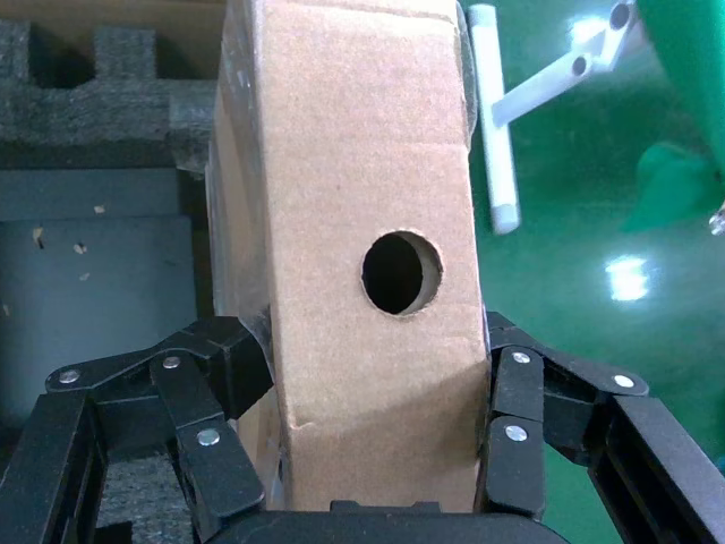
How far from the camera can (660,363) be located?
1.25 m

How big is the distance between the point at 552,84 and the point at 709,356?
2.863 feet

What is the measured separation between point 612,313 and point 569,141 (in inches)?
16.60

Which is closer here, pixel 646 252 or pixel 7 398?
pixel 7 398

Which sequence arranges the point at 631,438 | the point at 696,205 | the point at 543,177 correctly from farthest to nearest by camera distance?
the point at 543,177 > the point at 696,205 > the point at 631,438

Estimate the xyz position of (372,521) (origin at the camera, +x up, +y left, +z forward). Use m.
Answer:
(-0.035, -0.001, 0.069)

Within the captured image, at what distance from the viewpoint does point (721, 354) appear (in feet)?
4.28

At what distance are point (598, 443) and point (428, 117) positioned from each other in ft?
0.27

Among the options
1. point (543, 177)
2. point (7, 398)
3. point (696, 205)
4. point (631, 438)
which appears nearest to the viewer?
point (631, 438)

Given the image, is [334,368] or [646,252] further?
[646,252]

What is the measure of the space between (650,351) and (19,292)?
1320mm

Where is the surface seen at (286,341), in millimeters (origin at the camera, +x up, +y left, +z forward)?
(-15, 17, 105)

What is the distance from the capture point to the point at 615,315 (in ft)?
3.99

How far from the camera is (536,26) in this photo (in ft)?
3.72

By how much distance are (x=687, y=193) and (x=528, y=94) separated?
413 mm

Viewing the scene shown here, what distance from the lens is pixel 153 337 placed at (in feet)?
1.35

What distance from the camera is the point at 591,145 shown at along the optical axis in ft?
3.92

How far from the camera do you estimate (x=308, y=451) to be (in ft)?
0.35

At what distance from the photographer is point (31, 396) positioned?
38.5 centimetres

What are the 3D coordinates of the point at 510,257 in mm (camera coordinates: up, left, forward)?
(32, -333, 1142)

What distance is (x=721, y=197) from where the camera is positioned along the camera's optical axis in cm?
60.5

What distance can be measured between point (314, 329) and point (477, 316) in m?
0.04
